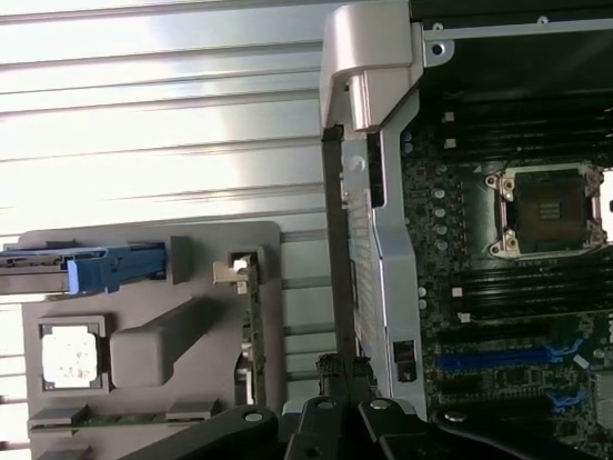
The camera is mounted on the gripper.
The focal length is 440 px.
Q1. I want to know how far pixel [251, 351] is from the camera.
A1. about 29.0 cm

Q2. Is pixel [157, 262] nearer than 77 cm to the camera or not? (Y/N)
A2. Y

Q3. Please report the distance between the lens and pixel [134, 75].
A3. about 37.5 cm

